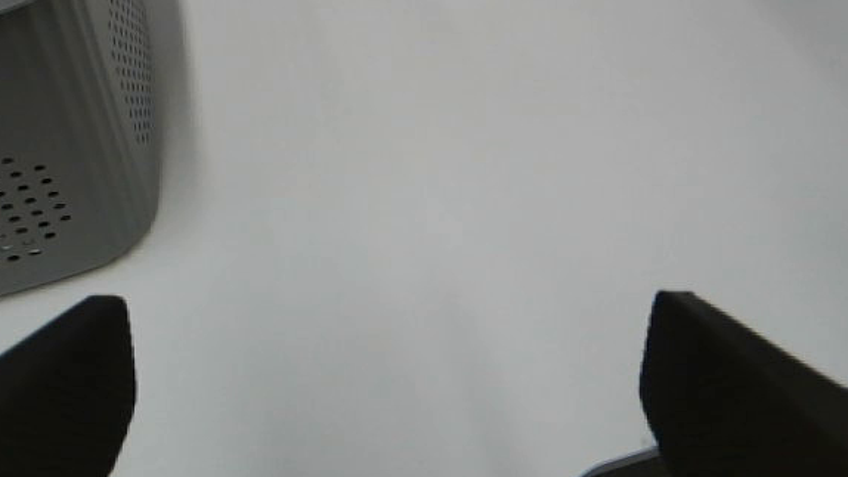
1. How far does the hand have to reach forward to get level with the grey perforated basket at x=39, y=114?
20 centimetres
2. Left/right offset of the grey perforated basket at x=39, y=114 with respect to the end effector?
15 centimetres to the left
